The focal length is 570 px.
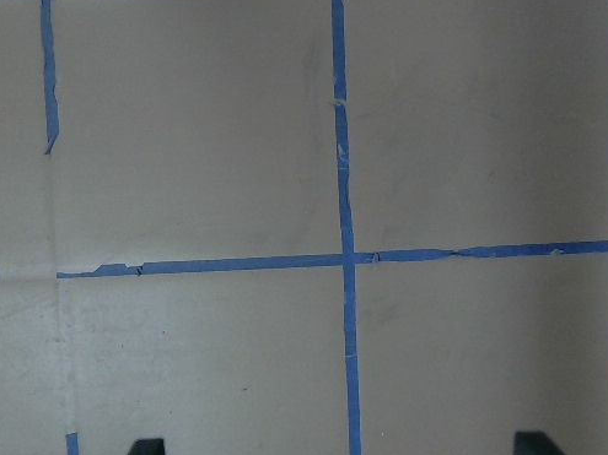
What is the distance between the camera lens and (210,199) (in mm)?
482

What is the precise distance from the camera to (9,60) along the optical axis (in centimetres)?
47.5

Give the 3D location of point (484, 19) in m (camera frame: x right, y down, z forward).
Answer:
(0.150, -0.174, 0.478)

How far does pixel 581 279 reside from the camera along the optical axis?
48.8cm

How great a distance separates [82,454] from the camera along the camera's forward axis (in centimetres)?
49.1

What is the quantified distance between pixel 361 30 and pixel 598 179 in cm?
23.7

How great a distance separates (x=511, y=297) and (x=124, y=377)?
0.341 m

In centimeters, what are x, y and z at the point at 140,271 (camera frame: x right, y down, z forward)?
(-14.0, 3.8, 48.4)

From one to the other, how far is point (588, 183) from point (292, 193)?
0.251 m

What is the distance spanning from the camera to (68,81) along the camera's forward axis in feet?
1.563

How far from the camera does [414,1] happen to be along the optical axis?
0.476m

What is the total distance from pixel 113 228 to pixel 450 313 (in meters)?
0.297

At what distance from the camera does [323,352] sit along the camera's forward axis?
0.489 m

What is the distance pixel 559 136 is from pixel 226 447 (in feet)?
1.282

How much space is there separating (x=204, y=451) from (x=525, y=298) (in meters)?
0.308

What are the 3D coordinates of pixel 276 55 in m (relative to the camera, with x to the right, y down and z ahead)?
(-0.023, -0.144, 0.477)

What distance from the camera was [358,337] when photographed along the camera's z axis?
19.24 inches

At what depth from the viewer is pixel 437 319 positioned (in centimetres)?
48.9
